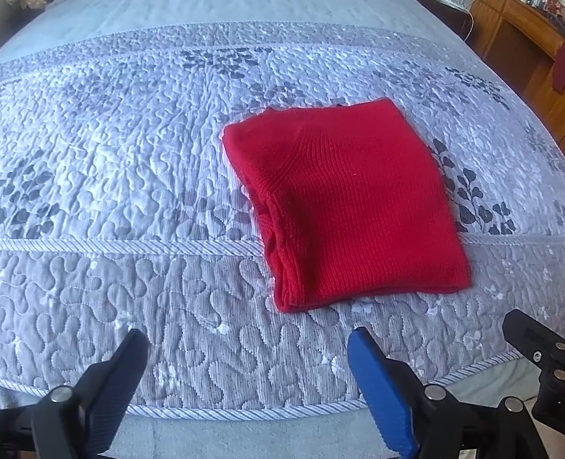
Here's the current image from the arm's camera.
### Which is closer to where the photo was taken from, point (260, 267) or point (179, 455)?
point (179, 455)

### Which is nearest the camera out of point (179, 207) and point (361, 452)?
point (361, 452)

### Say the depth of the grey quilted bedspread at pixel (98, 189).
31.3 cm

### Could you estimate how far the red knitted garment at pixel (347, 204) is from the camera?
28.9 cm

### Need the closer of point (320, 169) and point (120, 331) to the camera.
point (120, 331)

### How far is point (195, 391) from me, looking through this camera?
21.8 cm

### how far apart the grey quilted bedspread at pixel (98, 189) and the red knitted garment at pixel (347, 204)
28.2 cm

